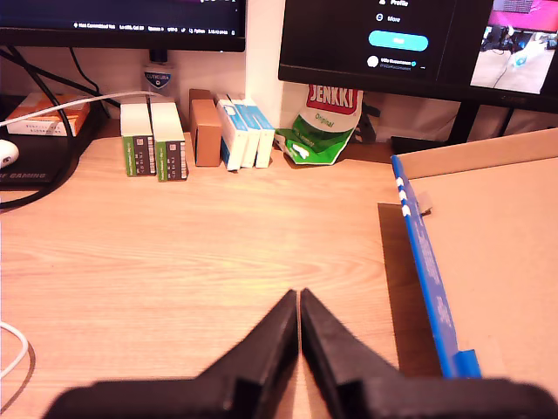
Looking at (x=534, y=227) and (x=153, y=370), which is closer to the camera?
(x=153, y=370)

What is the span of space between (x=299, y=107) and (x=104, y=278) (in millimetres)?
396

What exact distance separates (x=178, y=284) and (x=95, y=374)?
0.297ft

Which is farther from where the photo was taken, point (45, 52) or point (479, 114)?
point (479, 114)

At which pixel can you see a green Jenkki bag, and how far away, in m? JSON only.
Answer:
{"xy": [322, 122], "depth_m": 0.576}

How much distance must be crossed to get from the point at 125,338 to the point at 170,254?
94 millimetres

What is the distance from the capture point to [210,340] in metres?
0.277

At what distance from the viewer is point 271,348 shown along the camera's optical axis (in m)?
0.091

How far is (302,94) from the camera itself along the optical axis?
1.947 ft

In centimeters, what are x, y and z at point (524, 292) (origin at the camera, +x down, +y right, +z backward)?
(5.2, 16.1, -27.1)

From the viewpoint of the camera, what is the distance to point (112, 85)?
1.862 feet

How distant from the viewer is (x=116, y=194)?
42.4cm

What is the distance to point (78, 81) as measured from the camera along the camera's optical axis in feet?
1.817

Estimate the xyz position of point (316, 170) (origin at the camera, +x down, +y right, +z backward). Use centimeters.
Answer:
(-6.3, 3.6, -52.7)

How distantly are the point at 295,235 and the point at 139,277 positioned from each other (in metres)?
0.150

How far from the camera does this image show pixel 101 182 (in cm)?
44.1

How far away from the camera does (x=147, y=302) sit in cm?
30.0

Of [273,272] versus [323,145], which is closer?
[273,272]
